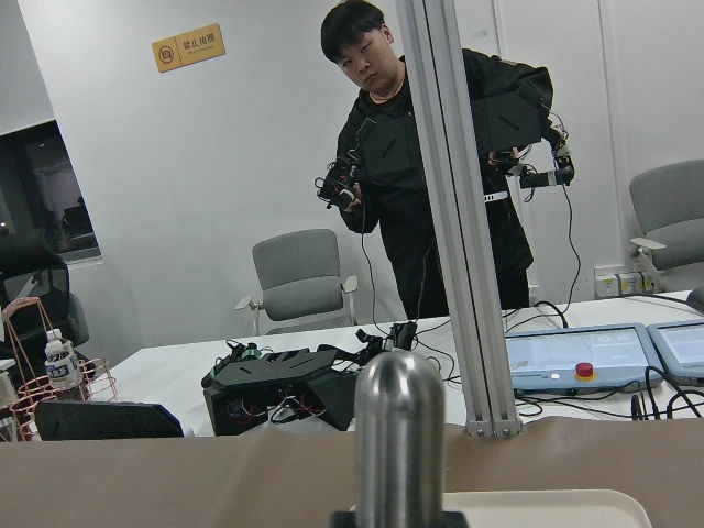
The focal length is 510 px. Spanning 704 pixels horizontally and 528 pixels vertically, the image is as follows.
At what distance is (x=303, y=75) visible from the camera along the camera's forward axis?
8.293 ft

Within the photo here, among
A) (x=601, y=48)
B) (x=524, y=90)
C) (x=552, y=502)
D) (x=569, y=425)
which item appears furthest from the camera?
(x=601, y=48)

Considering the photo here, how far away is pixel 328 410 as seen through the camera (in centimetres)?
93.2

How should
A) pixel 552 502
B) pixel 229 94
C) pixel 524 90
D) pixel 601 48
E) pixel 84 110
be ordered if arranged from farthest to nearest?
pixel 84 110
pixel 229 94
pixel 601 48
pixel 524 90
pixel 552 502

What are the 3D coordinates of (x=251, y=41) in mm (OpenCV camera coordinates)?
(-508, -1101, 2530)

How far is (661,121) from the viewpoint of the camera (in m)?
2.238

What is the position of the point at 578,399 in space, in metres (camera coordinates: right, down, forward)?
(0.394, 0.241, 0.892)

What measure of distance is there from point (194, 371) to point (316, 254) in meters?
1.250

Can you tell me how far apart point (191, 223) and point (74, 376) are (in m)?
1.772

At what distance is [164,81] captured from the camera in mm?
2683

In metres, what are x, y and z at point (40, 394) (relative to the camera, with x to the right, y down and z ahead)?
(-0.735, 0.310, 1.191)

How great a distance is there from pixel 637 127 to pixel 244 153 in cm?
189.4

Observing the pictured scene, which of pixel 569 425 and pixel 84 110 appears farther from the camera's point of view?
pixel 84 110

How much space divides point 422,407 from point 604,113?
254.1 cm

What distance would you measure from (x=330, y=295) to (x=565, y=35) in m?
1.593

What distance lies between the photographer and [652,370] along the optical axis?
0.873m

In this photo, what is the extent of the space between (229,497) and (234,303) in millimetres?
2351

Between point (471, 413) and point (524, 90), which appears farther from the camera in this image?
point (524, 90)

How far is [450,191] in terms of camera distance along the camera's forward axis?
1.965 ft

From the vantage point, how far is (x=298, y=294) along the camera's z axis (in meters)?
2.555

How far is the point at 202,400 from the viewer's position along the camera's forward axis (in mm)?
1212

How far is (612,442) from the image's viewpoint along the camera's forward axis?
61.1cm

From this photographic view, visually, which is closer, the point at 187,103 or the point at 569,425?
the point at 569,425
